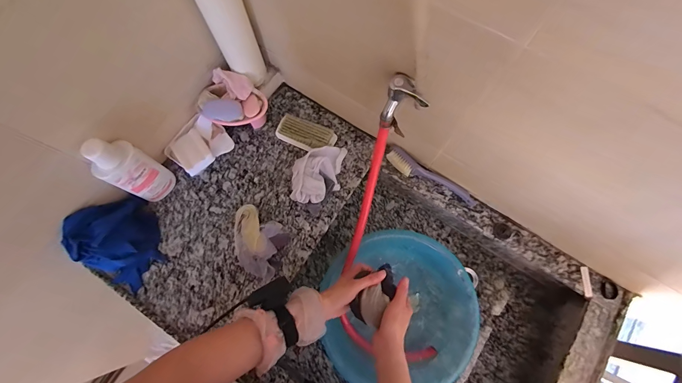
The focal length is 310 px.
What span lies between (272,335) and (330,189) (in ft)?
1.05

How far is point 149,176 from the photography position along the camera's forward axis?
62.2 centimetres

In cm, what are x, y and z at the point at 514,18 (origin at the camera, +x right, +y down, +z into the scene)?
(17.6, -17.6, 31.9)

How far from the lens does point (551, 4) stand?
295 millimetres

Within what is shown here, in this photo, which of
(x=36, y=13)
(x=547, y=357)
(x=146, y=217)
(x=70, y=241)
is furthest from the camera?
(x=547, y=357)

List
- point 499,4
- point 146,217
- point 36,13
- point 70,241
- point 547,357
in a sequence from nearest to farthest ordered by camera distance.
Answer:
point 499,4 < point 36,13 < point 70,241 < point 146,217 < point 547,357

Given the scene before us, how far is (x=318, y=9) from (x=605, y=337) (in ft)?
2.94

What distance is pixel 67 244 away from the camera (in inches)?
22.34

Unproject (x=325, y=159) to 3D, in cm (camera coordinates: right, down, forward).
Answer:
(-3.4, -7.0, 67.6)

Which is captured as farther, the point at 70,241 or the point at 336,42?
the point at 336,42

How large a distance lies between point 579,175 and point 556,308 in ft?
1.59

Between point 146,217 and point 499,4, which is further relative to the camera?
point 146,217

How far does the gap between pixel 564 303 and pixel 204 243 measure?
2.854 feet

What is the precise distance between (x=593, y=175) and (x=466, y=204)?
0.28m

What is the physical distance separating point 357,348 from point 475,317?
0.30 meters

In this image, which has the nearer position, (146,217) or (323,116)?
(146,217)

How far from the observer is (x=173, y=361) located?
386mm

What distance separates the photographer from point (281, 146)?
746 millimetres

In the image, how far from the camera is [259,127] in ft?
2.48

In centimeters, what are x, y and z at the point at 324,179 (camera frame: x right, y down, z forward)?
(-3.5, -2.6, 68.0)

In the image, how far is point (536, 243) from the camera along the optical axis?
0.69 metres

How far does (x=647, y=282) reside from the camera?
0.63 metres

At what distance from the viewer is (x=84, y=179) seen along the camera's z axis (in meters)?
0.56
